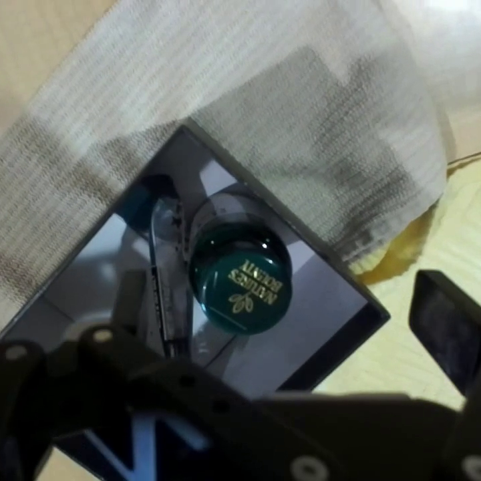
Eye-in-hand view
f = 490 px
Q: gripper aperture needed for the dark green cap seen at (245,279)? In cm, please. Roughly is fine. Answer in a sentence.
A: The width of the dark green cap seen at (245,279) is 4 cm.
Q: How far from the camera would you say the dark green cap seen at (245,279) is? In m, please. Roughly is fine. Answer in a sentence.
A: The distance between the lens and the dark green cap seen at (245,279) is 0.21 m.
